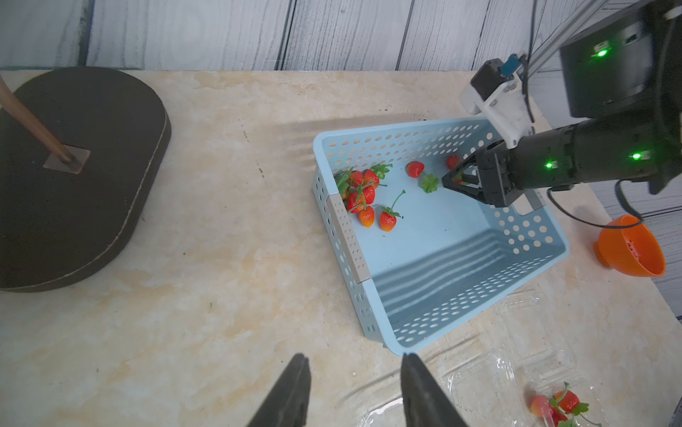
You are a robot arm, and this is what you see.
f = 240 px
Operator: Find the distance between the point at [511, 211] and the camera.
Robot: The range from the camera to the point at [511, 211] is 0.348 m.
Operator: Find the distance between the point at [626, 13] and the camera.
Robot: The range from the camera to the point at [626, 13] is 0.155 m.
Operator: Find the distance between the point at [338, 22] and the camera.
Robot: The range from the camera to the point at [338, 22] is 0.351 m.
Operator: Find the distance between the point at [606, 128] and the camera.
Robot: The range from the camera to the point at [606, 128] is 0.195 m.
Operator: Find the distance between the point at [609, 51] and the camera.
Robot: The range from the camera to the point at [609, 51] is 0.163 m.
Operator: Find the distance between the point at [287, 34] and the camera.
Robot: The range from the camera to the point at [287, 34] is 0.333 m.
